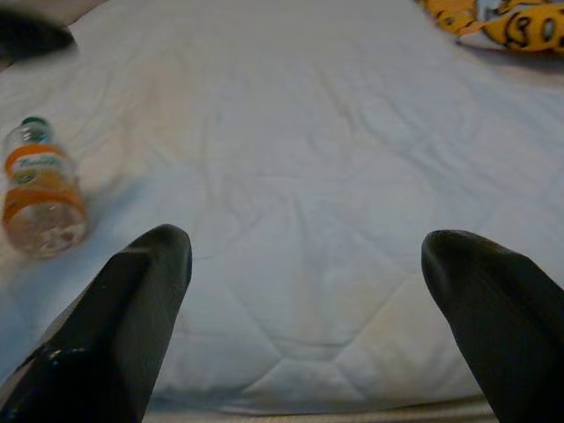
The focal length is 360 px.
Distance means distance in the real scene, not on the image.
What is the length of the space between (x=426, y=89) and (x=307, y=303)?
341 mm

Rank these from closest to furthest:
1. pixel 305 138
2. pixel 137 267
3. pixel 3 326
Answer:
1. pixel 137 267
2. pixel 3 326
3. pixel 305 138

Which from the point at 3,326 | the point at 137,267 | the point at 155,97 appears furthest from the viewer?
the point at 155,97

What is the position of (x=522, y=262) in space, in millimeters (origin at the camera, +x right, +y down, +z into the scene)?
(50, 11, 74)

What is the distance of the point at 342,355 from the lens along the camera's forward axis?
25.8 cm

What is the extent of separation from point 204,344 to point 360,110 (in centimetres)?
32.3

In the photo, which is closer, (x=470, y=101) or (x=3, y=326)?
(x=3, y=326)

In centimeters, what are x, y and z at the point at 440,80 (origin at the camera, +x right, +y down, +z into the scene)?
(21.1, -17.5, 47.4)

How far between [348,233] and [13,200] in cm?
27.7

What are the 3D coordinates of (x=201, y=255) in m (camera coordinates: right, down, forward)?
(-0.069, 0.037, 0.300)

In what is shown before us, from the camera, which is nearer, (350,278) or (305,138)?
(350,278)

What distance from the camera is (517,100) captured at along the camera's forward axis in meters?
0.42

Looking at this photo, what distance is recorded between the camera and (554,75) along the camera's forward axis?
1.480ft

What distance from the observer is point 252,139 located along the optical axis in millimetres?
413

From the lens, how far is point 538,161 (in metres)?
0.34

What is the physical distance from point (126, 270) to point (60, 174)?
0.31 metres

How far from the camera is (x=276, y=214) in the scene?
1.063 feet

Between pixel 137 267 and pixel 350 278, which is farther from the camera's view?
pixel 350 278

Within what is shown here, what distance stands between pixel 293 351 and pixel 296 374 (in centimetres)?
1.6

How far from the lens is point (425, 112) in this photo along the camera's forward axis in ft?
1.38

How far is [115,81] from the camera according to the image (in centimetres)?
57.5

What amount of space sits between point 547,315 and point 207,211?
0.30 m

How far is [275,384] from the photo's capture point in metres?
0.26
